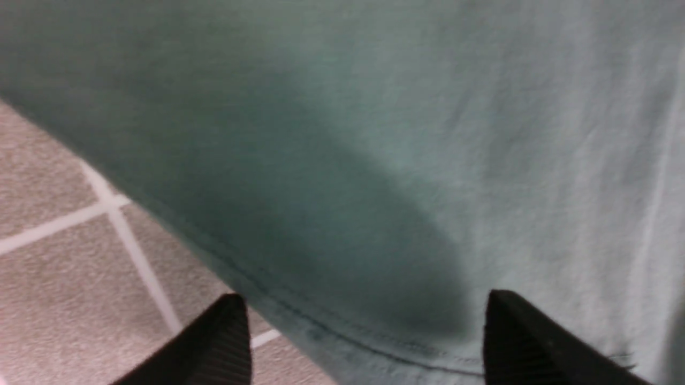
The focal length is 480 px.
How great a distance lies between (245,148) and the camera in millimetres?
112

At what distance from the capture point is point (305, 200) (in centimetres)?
11.9

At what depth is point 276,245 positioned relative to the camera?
0.120 metres

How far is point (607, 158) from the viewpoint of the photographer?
143 millimetres

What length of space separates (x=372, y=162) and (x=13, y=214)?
3.19 inches

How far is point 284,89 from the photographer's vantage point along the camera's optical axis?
111 millimetres

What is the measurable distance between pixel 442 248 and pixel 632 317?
8.0 centimetres

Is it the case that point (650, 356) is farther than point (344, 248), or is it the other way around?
point (650, 356)

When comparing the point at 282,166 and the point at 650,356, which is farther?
the point at 650,356

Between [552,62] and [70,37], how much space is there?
0.373ft

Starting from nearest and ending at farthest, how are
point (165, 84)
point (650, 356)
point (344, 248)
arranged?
point (165, 84)
point (344, 248)
point (650, 356)

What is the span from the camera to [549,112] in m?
0.133

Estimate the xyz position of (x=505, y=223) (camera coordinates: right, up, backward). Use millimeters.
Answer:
(43, -6, -138)

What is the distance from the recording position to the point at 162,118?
10.6cm

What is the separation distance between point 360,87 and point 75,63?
60mm

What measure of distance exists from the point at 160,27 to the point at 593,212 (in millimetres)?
127

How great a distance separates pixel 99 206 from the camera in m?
0.110

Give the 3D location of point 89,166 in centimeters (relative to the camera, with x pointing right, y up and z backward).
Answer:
(-5.7, 0.8, -10.6)

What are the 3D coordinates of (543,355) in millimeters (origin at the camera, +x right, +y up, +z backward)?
(34, -27, -87)

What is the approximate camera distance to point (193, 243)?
11.7 cm

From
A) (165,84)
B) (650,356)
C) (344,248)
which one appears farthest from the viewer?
(650,356)

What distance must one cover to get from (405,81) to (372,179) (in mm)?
25

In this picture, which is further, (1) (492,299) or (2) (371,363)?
(2) (371,363)
